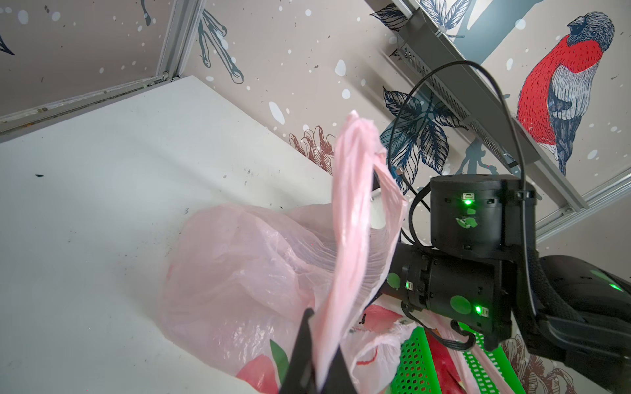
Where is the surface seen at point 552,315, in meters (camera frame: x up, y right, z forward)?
(-0.080, 0.167, 0.155)

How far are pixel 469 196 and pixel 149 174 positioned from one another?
1.288 ft

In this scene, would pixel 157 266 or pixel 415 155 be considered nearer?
pixel 157 266

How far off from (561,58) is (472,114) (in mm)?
330

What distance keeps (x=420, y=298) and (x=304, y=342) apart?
0.587 feet

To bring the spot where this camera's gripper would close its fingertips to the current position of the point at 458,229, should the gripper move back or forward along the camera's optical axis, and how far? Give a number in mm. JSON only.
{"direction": "forward", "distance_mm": 86}

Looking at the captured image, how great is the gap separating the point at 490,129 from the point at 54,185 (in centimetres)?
70.7

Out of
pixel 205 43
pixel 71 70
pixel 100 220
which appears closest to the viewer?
pixel 100 220

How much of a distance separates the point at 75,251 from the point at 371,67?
24.83 inches

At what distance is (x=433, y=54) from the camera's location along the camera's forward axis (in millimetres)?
401

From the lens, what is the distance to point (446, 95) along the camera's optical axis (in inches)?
17.51

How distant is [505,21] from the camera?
0.51 meters

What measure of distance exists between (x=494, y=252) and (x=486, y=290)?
29 mm

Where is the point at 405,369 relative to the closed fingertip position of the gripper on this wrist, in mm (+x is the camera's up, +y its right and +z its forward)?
(-189, 133, 225)

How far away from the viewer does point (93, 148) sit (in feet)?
0.97

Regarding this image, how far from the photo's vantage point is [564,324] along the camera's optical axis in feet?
0.48

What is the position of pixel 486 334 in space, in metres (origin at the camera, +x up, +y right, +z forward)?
(-0.107, 0.139, 0.178)

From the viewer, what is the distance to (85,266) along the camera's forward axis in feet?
0.71

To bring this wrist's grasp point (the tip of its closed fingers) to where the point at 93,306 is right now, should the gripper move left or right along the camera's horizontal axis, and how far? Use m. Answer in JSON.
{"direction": "left", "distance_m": 0.203}

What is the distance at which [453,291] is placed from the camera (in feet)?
0.63

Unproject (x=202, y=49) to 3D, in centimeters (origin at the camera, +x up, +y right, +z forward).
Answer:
(33.7, -27.9, 55.6)

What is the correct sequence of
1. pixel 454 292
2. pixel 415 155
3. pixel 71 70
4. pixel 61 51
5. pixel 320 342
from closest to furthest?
pixel 320 342 → pixel 454 292 → pixel 61 51 → pixel 71 70 → pixel 415 155

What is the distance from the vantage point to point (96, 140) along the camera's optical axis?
0.31m

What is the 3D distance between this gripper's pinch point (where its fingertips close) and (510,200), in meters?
0.17

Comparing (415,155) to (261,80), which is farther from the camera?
(415,155)

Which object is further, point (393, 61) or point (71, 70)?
point (393, 61)

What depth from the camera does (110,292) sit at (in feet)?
0.71
